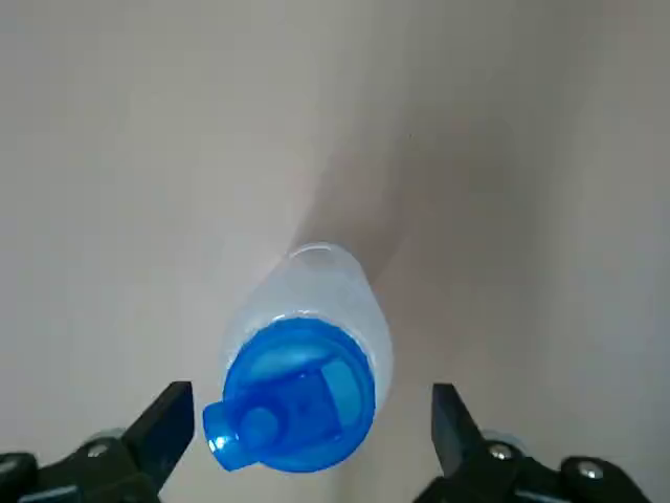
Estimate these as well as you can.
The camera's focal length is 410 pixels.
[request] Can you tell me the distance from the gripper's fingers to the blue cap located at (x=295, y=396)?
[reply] 10mm.
